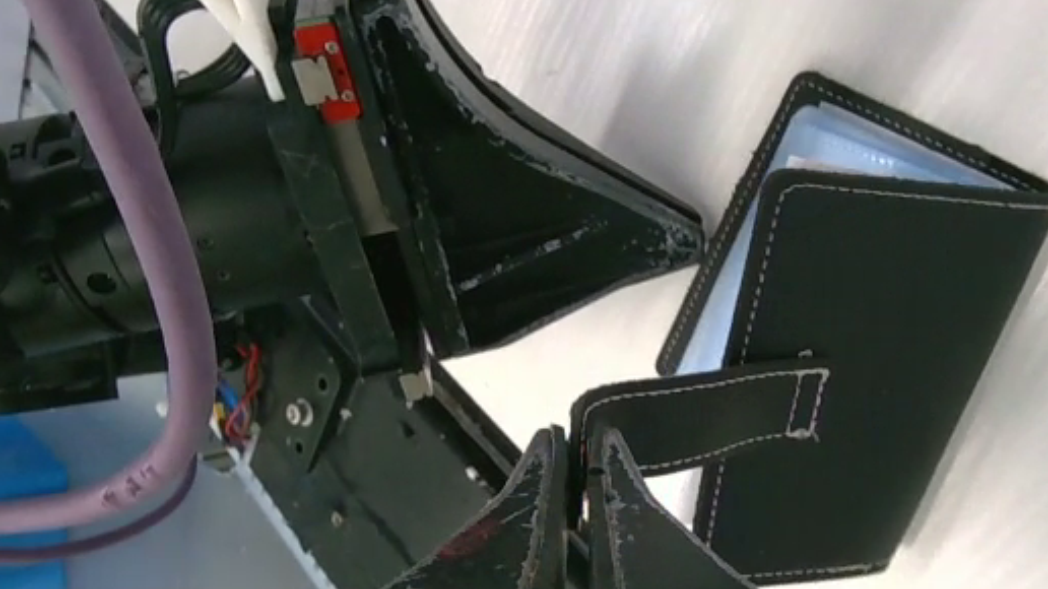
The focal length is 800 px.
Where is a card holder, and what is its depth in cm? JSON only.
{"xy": [876, 244], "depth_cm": 17.4}
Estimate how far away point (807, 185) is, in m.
0.17
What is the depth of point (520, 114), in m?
0.21
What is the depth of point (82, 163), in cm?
17.4
